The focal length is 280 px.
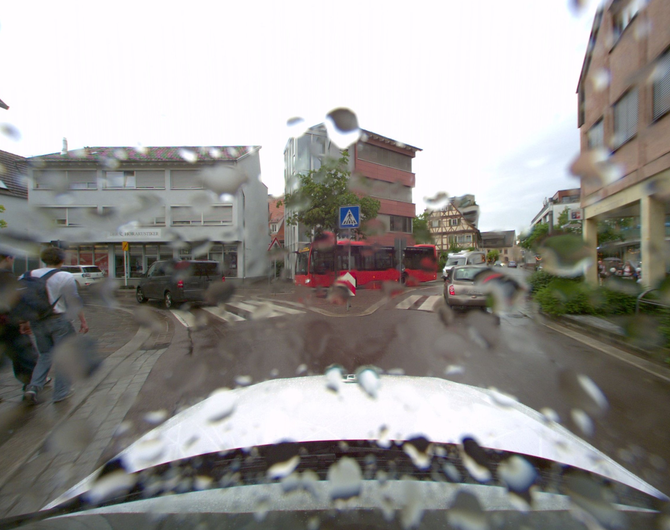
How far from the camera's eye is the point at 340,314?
8984mm

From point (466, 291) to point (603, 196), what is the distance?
6.27 metres

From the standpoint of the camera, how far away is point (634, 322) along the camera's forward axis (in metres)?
5.73

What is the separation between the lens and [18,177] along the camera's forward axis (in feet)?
12.8

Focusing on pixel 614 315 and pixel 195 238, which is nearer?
pixel 614 315

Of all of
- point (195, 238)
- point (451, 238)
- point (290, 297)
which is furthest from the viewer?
point (451, 238)

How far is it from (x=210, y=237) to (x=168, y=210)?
3.69 metres

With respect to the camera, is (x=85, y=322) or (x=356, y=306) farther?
(x=356, y=306)

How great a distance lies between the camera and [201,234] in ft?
71.4

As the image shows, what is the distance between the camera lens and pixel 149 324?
809 cm

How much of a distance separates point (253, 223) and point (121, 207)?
9.41 meters

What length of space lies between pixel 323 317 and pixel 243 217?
54.4ft

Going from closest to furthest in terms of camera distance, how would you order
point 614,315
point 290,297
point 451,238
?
point 614,315
point 290,297
point 451,238

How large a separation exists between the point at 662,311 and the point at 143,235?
26350 millimetres

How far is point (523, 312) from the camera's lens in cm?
847

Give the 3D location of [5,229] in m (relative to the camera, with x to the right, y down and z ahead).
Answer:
(-4.16, -0.44, 3.85)

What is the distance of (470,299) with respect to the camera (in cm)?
838

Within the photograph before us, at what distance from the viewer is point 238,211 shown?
21724mm

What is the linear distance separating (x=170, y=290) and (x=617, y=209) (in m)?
16.1

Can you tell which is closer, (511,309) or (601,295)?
(601,295)

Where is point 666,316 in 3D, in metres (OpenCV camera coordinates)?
(4.82, 0.73, 3.85)

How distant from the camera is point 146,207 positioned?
22.1 meters

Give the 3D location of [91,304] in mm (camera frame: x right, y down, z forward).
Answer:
(-2928, 467, 3605)
